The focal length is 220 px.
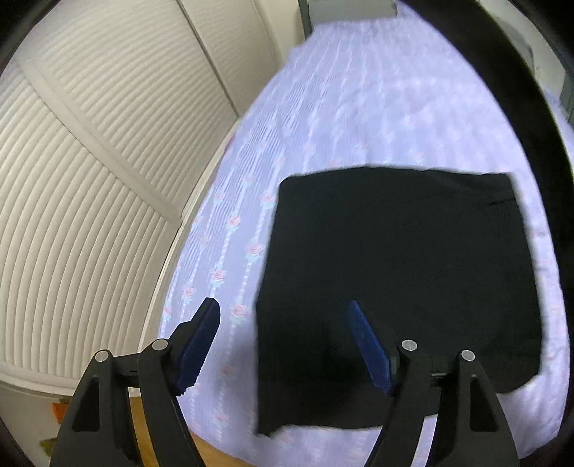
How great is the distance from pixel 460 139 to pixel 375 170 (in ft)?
0.80

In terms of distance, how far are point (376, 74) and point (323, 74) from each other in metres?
0.16

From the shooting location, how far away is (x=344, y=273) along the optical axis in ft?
0.74

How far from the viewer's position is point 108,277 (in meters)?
0.70

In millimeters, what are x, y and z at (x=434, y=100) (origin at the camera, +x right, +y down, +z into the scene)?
(370, -352, 362)

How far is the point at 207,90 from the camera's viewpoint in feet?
3.40

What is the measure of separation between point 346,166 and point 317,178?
0.06 meters

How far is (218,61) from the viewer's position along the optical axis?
1002 millimetres

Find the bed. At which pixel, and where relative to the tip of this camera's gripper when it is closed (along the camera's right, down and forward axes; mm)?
[323,125], offset (74, -256, 239)

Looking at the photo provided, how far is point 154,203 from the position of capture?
2.961ft

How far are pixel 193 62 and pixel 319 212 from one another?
4.213ft

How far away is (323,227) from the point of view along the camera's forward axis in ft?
0.85

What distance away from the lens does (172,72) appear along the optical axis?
30.90 inches

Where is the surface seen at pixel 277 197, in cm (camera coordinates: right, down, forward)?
(-0.9, -6.6, 30.7)

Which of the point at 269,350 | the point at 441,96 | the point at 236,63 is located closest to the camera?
the point at 269,350

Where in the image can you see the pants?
(398, 287)

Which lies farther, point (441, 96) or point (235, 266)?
point (441, 96)

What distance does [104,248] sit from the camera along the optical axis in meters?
0.68

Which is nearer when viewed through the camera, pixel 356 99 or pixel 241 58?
pixel 356 99
